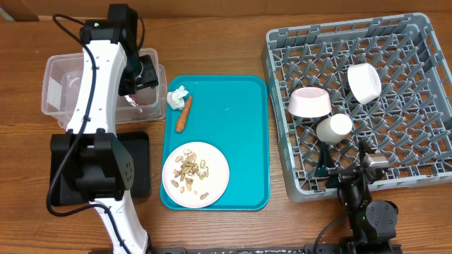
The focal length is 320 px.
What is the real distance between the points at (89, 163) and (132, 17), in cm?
32.6
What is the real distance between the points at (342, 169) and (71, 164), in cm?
52.2
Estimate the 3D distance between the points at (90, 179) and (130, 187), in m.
0.066
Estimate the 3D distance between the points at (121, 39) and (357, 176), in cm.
54.5
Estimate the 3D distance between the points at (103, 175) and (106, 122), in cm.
8.7
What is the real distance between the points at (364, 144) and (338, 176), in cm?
12.2
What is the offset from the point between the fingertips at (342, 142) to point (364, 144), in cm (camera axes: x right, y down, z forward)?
4.9, 0.6, -0.6
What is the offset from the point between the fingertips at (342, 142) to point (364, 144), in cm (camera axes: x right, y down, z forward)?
4.9, 0.6, -0.9
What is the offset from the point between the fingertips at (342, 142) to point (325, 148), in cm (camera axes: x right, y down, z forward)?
-4.7, 1.3, -2.8
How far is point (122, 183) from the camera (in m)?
0.513
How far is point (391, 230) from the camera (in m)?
0.578
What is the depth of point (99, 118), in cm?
48.9
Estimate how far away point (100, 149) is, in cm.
46.8
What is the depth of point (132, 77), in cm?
70.7
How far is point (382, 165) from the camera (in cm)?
70.4
